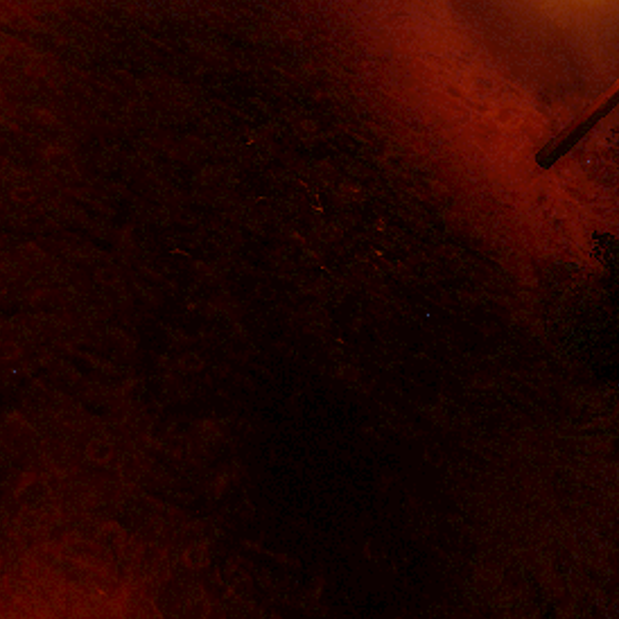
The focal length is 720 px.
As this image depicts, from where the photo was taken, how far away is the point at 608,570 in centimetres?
664

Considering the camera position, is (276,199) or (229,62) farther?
(229,62)

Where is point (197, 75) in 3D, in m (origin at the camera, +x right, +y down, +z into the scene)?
(-1.18, -2.45, 7.20)

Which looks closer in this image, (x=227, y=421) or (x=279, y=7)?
(x=227, y=421)

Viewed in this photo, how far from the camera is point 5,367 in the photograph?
5.13 m

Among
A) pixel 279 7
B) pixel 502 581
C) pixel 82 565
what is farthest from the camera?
pixel 279 7

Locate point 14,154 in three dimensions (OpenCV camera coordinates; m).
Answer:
(-2.52, -1.33, 5.88)

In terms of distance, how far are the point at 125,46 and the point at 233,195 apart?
1962 millimetres

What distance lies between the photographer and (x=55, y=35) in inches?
261

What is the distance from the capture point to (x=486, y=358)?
7143 mm

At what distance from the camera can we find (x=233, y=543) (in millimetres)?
5327

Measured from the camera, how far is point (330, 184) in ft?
24.0

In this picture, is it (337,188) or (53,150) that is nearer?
(53,150)

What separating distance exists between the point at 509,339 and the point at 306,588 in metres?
3.27

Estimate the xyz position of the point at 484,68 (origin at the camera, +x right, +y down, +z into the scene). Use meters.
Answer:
(2.30, -3.23, 9.45)

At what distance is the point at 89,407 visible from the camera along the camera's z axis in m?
5.27

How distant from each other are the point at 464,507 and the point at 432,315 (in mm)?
1766

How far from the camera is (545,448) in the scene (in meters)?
6.95

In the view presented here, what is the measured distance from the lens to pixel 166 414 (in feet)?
18.0

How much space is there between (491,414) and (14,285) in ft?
14.1

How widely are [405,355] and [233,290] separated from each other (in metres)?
1.70

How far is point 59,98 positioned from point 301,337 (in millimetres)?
3104

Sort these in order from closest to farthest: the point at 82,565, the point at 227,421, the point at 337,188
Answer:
the point at 82,565 < the point at 227,421 < the point at 337,188
